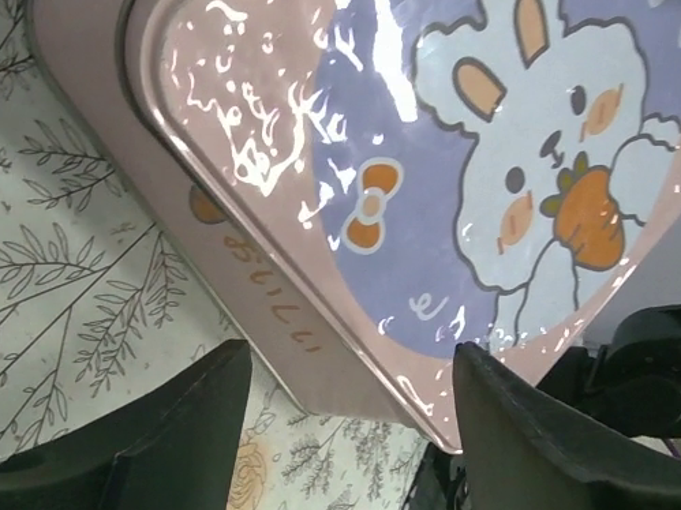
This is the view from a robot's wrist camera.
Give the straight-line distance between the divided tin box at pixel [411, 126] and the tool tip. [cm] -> 5.8 cm
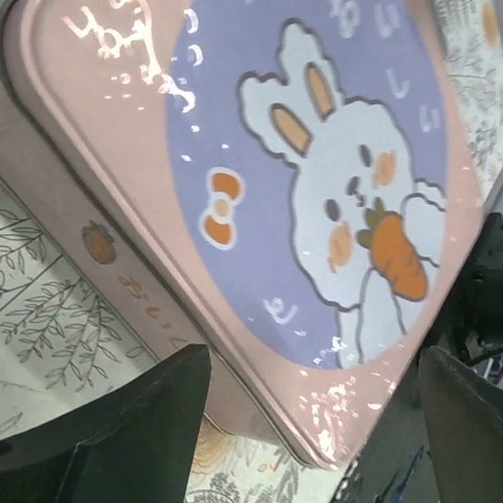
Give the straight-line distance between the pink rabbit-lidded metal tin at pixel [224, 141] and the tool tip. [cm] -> 7.0 cm
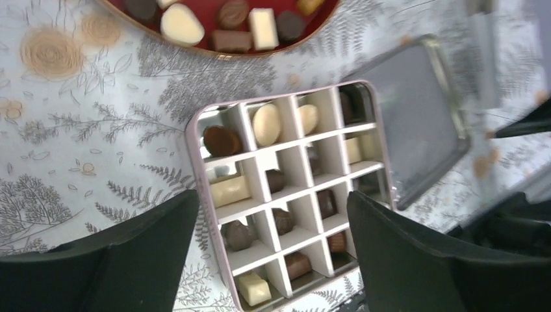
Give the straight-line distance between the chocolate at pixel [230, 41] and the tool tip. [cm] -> 16.4 cm
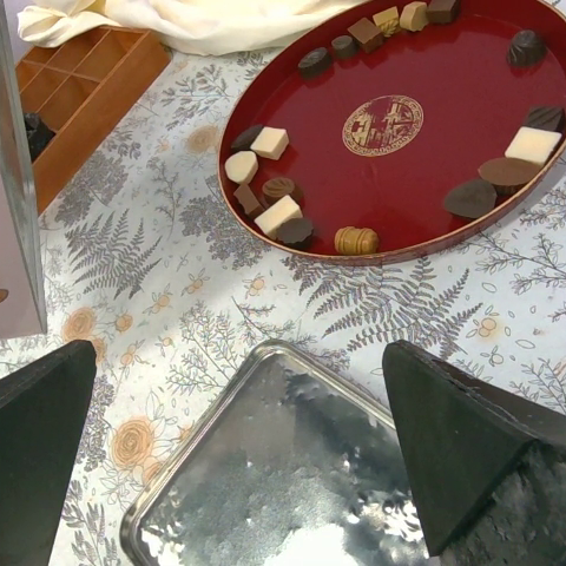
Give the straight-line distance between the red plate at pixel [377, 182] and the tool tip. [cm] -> 30.7 cm
